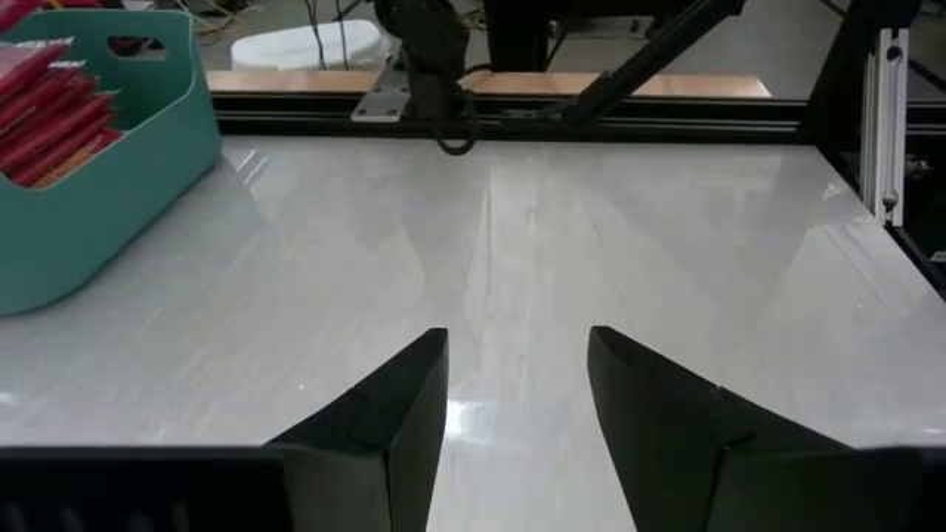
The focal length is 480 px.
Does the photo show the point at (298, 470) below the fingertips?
yep
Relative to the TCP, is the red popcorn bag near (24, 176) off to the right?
nope
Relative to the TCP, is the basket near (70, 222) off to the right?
nope
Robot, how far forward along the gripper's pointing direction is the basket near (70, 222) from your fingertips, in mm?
204 mm
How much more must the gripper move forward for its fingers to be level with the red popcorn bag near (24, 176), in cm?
23.7 cm
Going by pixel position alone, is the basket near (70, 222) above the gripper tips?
yep
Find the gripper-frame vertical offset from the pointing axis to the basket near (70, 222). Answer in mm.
down 20 mm
